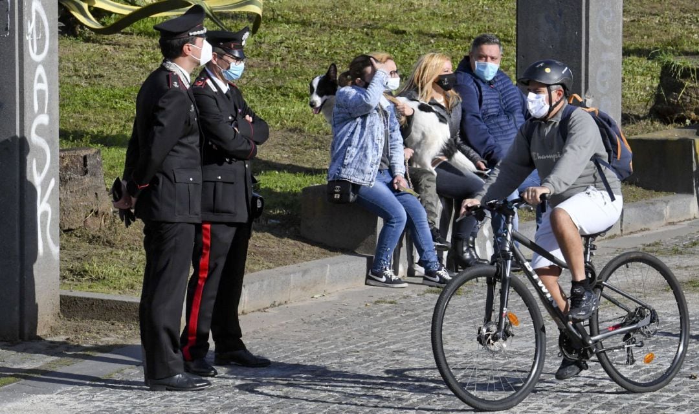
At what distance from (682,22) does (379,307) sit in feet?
94.5

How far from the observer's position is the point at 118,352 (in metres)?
13.0

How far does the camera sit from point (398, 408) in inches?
427

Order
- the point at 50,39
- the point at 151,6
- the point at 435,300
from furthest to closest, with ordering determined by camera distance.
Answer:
the point at 151,6, the point at 435,300, the point at 50,39

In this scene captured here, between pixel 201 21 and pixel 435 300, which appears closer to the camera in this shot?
pixel 201 21

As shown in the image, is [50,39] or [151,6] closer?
[50,39]

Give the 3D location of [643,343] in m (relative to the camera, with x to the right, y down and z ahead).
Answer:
(1.51, 0.70, 11.61)

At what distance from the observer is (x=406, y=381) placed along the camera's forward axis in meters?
11.8

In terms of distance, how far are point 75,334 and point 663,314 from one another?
388 cm

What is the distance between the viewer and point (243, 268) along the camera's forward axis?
1269cm

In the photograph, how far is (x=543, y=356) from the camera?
10.8m

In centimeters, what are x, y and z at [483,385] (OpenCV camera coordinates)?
(64, 85, 1084)

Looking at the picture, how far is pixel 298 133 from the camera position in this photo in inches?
991

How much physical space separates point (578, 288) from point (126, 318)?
412 centimetres

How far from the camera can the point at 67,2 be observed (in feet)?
94.6

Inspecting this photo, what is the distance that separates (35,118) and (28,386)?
2282mm

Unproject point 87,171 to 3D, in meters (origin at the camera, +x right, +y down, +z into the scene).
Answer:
(-2.03, -0.27, 17.56)

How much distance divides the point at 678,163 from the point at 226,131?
41.4 feet

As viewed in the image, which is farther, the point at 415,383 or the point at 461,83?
the point at 461,83

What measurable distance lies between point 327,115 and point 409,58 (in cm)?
1623

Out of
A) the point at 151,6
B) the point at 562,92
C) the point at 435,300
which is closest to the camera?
the point at 562,92

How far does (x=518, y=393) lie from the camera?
1072cm

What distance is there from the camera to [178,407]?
1091 centimetres
